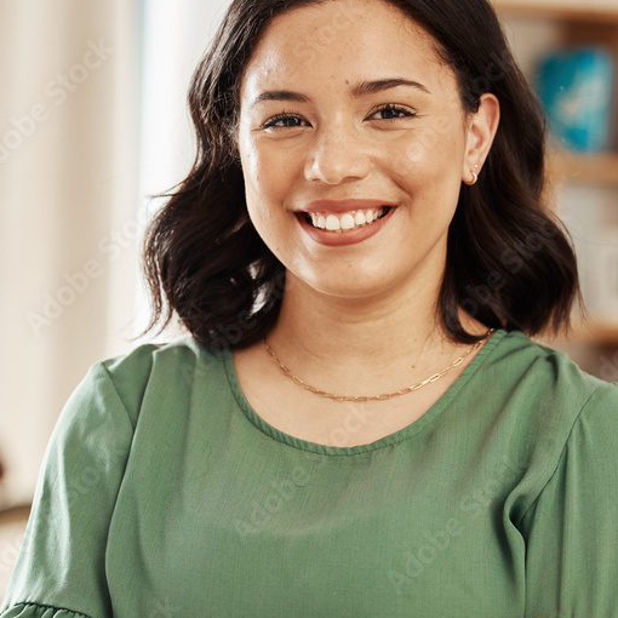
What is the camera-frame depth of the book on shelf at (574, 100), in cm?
369.9
